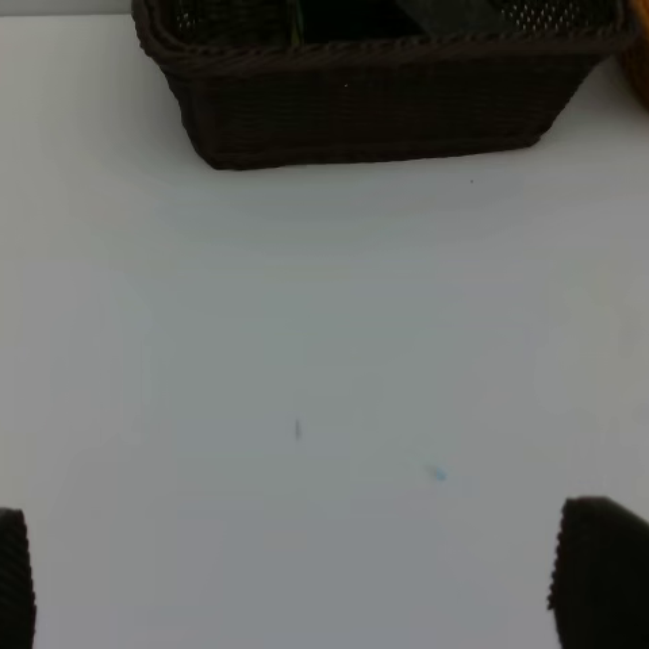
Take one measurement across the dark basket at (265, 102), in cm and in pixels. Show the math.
Physical span ≈ 24.8 cm
Edges: (169, 84), (579, 84)
Span in the image = 579 - 169 = 410 px
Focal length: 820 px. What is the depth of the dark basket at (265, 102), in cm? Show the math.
Distance = focal length · physical span / span in the image = 820 · 24.8 / 410 = 49.6 cm
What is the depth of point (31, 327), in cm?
45.9
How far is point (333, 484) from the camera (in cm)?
41.4
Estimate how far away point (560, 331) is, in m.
0.48
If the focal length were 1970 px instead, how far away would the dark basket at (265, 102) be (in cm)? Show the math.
Distance = focal length · physical span / span in the image = 1970 · 24.8 / 410 = 119.2 cm
